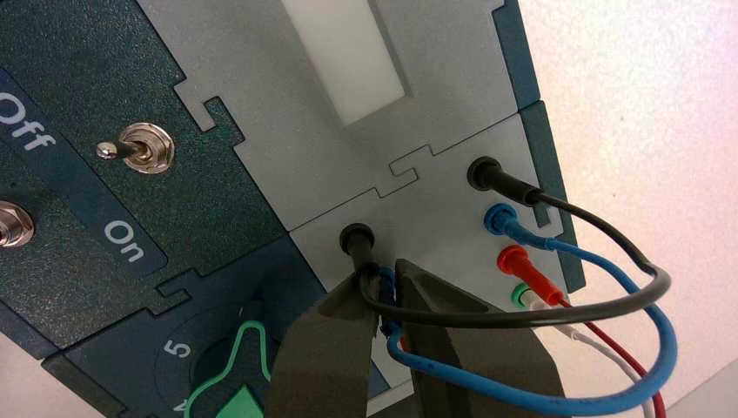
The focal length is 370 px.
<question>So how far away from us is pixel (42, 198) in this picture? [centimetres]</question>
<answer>11.8 centimetres</answer>
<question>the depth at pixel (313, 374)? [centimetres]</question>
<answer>7.0 centimetres</answer>
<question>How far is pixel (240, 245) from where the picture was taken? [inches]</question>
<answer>5.4 inches</answer>
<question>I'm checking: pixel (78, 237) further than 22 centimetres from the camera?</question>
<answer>no</answer>
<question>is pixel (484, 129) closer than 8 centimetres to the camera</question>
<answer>no</answer>
